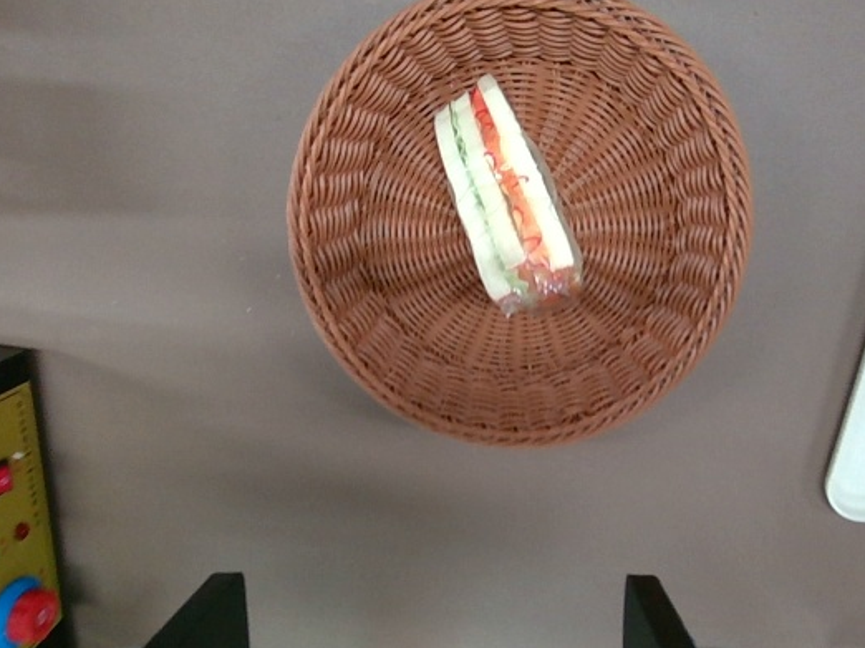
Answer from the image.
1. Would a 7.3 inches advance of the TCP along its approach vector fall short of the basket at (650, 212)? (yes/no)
Yes
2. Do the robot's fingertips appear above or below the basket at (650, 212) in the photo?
Below
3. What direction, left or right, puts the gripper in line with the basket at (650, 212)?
Right
